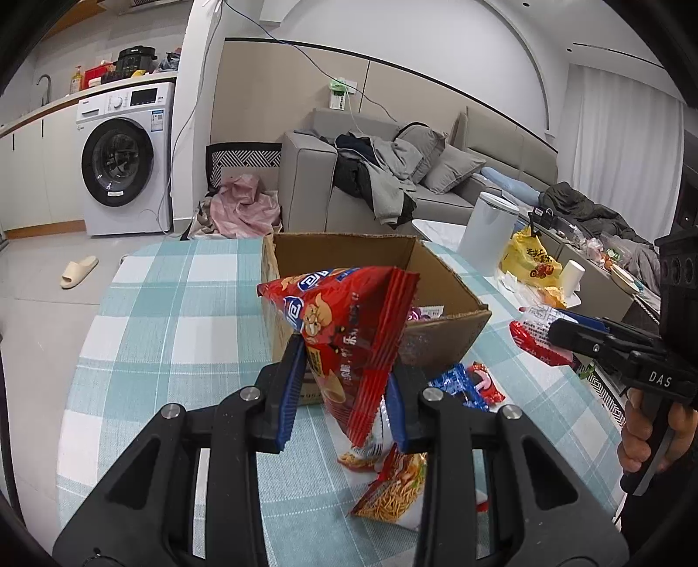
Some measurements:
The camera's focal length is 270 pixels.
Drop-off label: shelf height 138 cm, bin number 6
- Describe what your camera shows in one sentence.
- A black gripper holds a red snack packet over a checked tablecloth with an open box and other packets, while a second gripper is held by a hand at the right, with a grey sofa and a washing machine in the background.
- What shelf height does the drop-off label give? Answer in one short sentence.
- The label gives a shelf height of 138 cm.
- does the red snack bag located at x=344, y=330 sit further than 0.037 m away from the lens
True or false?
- true
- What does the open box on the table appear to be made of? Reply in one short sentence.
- It appears to be made of brown cardboard.
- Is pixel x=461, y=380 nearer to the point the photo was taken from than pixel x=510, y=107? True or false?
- true
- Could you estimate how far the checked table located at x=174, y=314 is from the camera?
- The estimated depth of the checked table located at x=174, y=314 from the camera is 0.299 m.
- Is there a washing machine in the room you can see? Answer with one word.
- Yes
